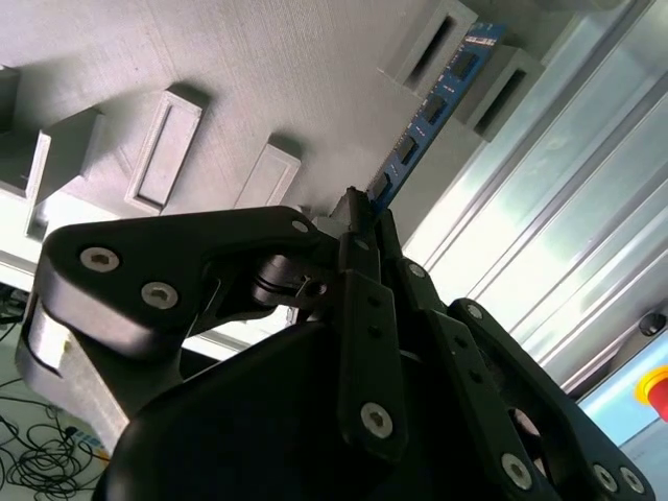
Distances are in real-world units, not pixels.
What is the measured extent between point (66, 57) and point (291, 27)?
95 millimetres

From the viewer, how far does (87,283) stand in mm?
69

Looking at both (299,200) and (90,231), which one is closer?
(90,231)

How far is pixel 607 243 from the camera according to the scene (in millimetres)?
241

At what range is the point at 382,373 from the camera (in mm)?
77

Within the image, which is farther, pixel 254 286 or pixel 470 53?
pixel 470 53

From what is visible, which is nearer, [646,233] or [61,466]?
[646,233]

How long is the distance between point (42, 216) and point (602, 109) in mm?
289

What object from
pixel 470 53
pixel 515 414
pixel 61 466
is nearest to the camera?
pixel 515 414

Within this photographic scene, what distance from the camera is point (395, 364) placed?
0.264ft

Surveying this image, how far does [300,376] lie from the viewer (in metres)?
0.077

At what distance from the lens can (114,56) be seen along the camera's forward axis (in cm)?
17.1

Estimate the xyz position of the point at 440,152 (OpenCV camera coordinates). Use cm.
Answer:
(5.3, -4.6, 20.1)

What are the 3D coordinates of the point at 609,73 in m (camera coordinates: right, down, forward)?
(0.130, -0.081, 0.192)

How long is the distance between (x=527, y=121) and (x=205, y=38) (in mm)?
153

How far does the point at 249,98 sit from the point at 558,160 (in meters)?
0.158

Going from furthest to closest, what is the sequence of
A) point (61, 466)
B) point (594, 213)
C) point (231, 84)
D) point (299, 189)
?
point (61, 466) → point (594, 213) → point (299, 189) → point (231, 84)

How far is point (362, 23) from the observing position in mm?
170

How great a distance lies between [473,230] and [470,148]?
0.163 ft

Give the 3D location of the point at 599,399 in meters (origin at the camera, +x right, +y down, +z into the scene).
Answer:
(0.175, 0.100, 0.268)

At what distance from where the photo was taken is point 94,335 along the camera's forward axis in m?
0.070

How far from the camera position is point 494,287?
0.252 m

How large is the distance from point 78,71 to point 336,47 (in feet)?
0.360
